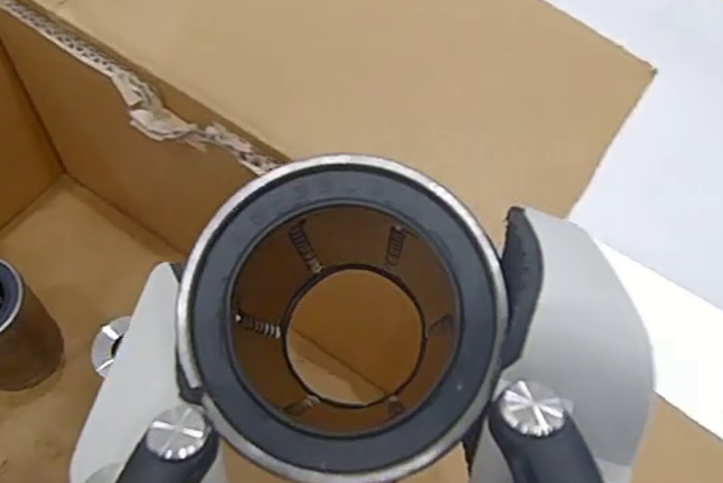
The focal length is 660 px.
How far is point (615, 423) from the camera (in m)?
0.09
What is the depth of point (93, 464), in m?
0.09
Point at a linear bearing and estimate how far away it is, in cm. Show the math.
Location: (256, 408)
Edges: (176, 322), (505, 322)
Size in the image = 505 − 176 = 329 px
True size ≈ 4.8 cm
Distance = focal length × true size / size in the image = 660 × 4.8 / 329 = 9.6 cm
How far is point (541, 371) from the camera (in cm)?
8.6
